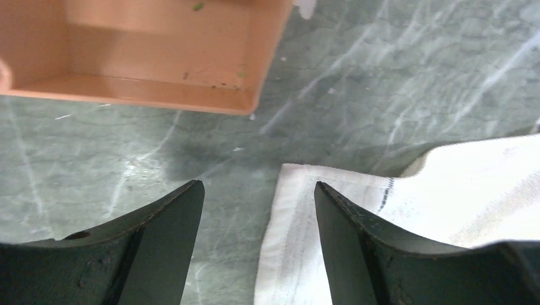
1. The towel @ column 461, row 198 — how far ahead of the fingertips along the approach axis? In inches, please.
About 0.7 inches
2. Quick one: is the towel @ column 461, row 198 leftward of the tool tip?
No
